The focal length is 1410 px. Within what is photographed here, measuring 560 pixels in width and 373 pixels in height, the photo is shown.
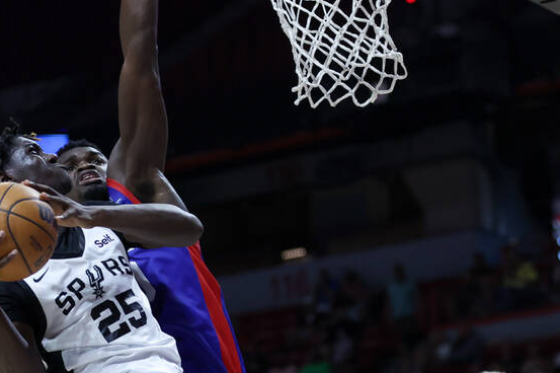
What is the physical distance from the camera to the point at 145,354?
13.5 feet

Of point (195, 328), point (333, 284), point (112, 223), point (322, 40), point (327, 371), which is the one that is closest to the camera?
point (112, 223)

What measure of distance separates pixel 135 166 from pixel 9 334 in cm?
85

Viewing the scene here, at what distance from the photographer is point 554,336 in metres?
18.3

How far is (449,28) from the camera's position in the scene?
67.9 feet

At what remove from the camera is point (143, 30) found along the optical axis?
4.53 m

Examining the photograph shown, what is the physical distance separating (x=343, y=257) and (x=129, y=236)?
1791 cm

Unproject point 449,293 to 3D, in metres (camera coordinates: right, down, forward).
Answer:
(2.41, 1.53, 20.38)

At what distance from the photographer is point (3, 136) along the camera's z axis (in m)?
4.41

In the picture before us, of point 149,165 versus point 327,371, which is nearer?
point 149,165

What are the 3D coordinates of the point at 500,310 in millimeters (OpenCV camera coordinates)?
(2949, 1665, 19142)

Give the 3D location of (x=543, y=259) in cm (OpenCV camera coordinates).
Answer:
(363, 102, 1983)

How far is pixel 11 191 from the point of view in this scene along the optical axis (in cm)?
370

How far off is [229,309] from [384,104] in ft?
14.0

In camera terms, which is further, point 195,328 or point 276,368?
point 276,368

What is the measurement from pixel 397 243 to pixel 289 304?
6.33ft

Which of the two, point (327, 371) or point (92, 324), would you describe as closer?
point (92, 324)

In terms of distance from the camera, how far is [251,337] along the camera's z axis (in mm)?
20846

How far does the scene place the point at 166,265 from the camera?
182 inches

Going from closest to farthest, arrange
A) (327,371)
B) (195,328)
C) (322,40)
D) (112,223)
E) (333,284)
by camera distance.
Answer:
(112,223) < (195,328) < (322,40) < (327,371) < (333,284)

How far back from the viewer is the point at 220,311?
4.75 m

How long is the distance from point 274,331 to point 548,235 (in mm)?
4840

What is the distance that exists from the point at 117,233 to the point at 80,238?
17 cm
